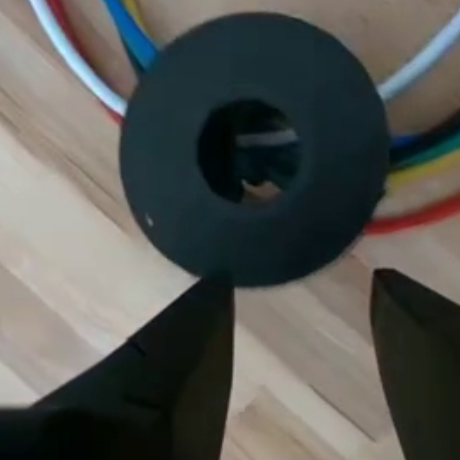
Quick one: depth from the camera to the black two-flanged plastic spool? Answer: about 5 inches
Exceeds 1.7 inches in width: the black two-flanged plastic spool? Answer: yes
